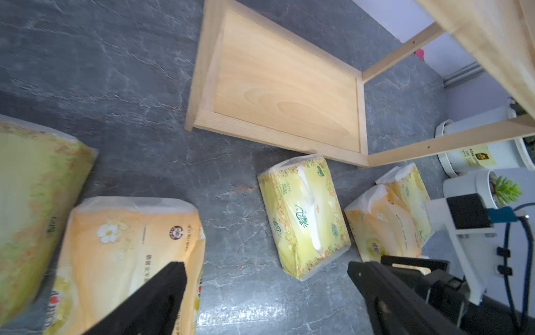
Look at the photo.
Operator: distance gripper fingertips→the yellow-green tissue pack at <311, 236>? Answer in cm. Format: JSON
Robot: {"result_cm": 15.0}
